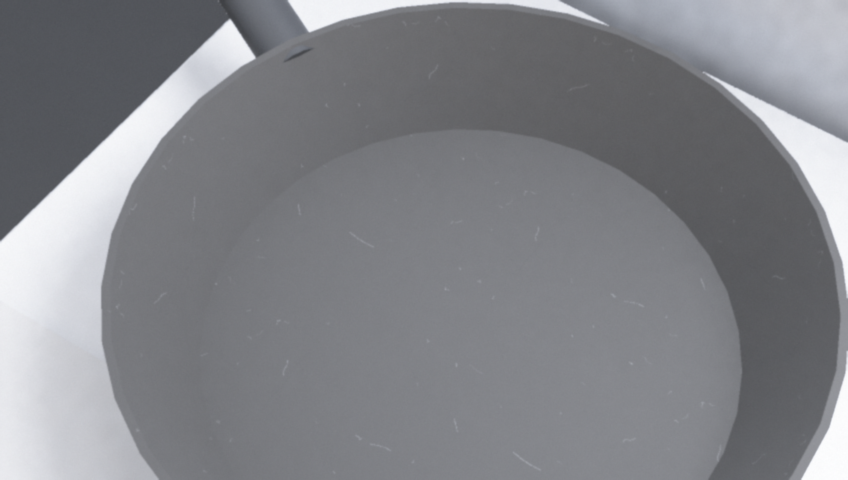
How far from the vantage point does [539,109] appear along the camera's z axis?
57.7 centimetres

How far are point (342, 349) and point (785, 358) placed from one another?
14.8 centimetres

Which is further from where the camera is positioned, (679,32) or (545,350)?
(679,32)

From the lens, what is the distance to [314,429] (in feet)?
1.68

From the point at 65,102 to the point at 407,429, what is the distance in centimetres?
113.9

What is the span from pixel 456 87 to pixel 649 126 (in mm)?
73

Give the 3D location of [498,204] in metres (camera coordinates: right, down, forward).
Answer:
(0.027, -0.013, 0.564)

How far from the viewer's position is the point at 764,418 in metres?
0.50

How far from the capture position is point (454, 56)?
0.57 m

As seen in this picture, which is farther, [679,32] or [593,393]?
[679,32]

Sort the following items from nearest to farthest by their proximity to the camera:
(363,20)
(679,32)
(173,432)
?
(173,432) < (363,20) < (679,32)

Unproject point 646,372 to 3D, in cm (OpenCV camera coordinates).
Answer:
(7.6, 4.5, 52.5)

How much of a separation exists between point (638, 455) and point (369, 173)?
147 mm

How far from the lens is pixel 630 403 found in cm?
51.8

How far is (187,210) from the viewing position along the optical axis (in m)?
0.54

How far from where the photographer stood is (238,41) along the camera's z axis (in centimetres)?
61.6

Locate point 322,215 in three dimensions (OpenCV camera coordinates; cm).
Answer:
(-3.7, -0.9, 56.1)

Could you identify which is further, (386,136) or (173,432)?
(386,136)

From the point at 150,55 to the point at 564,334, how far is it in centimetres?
114.9

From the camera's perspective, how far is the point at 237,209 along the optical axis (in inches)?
21.79

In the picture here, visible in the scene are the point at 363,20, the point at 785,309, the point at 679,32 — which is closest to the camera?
the point at 785,309

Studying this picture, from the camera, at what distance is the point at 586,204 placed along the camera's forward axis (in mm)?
565

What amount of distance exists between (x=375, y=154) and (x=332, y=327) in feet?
0.25
